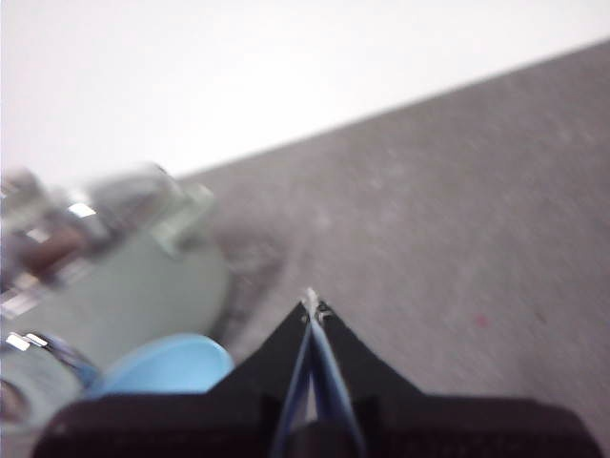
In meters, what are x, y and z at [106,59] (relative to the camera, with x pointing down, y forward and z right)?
(-0.309, 0.795, -0.380)

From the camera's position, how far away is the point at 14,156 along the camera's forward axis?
945mm

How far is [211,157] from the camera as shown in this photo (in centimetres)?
87.6

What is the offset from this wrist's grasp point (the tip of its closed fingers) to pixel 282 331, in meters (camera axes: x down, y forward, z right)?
(0.000, -0.028, -0.007)

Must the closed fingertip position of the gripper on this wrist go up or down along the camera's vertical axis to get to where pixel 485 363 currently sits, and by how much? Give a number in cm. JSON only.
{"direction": "down", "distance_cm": 6.0}

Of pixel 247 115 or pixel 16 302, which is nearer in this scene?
pixel 16 302

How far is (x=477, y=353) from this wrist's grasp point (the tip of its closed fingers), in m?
0.192

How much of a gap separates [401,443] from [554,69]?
74.1 centimetres

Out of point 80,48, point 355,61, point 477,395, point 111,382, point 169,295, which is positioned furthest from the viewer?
point 80,48

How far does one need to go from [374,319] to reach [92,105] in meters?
0.768

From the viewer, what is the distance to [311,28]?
2.331ft

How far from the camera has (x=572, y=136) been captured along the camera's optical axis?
0.465m

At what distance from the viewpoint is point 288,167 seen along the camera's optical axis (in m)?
0.729

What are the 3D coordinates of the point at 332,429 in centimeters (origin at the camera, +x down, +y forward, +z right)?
(3.6, 7.6, 0.3)

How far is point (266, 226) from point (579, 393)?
40.1cm

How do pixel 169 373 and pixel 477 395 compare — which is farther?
pixel 169 373

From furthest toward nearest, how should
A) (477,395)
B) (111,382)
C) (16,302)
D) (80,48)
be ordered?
1. (80,48)
2. (111,382)
3. (16,302)
4. (477,395)

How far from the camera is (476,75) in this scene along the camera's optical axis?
70.5cm

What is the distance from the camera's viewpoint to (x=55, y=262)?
423mm

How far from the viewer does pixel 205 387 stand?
0.318 metres

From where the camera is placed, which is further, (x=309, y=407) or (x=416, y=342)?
(x=416, y=342)

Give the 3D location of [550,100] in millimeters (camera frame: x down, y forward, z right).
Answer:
(-165, 560, 308)

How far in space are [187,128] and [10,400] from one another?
2.102ft

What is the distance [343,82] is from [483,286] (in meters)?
0.520

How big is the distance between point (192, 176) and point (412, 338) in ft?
2.305

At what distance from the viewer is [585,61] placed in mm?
627

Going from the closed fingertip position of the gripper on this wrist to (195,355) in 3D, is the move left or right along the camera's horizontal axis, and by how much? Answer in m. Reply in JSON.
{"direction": "left", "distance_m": 0.086}
